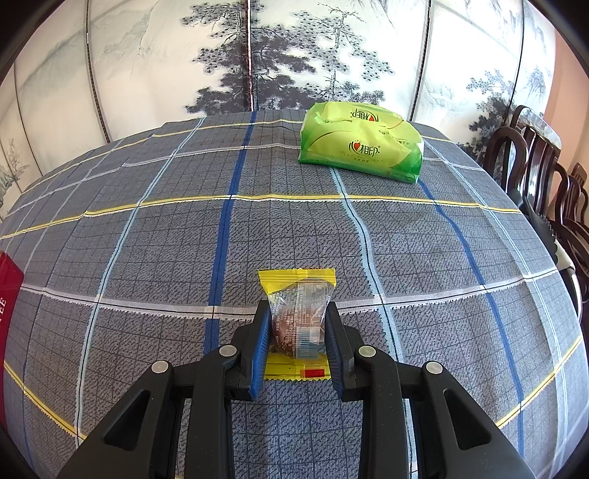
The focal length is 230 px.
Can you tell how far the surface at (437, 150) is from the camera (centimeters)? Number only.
31.1
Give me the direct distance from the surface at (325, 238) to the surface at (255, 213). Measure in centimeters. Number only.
6.2
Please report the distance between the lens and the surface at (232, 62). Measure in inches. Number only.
15.3
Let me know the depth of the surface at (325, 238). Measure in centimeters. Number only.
16.7
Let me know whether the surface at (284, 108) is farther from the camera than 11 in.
yes
